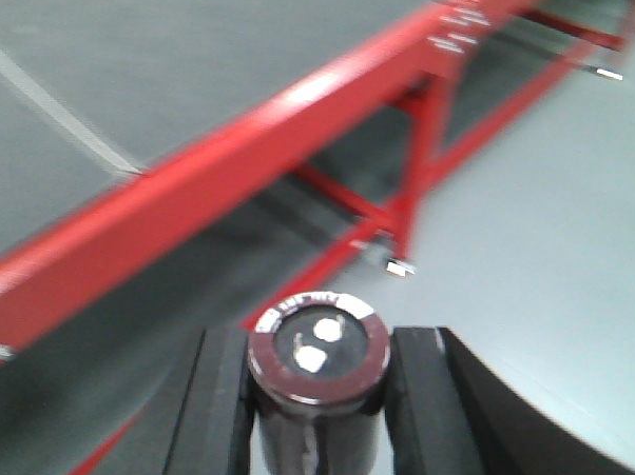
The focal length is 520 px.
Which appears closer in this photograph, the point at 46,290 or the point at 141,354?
the point at 46,290

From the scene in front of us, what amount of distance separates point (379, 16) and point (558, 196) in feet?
3.79

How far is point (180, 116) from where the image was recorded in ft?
2.08

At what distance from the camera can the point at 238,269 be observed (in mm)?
1488

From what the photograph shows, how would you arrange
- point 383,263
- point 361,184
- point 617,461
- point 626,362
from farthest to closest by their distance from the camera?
point 361,184 → point 383,263 → point 626,362 → point 617,461

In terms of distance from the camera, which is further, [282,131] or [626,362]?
[626,362]

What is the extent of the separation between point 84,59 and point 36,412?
2.846 ft

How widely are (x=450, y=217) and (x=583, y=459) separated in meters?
1.68

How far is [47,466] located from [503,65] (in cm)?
224.6

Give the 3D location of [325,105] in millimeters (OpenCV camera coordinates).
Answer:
(11, -176, 691)

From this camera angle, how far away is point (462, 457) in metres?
0.08

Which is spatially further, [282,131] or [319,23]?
[319,23]

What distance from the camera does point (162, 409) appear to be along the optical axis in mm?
95

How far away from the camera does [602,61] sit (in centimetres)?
238.5

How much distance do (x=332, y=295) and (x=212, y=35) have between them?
29.36 inches

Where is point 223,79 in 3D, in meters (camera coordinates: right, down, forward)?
(-0.130, -0.218, 0.716)

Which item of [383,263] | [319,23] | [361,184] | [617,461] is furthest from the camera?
[361,184]

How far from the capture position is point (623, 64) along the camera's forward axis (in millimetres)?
2389

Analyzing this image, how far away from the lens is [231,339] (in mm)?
113

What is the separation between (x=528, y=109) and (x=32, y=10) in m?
1.88

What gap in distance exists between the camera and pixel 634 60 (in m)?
2.40

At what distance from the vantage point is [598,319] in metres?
1.34

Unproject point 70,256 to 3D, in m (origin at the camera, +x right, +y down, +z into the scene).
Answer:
(-0.247, 0.019, 0.527)
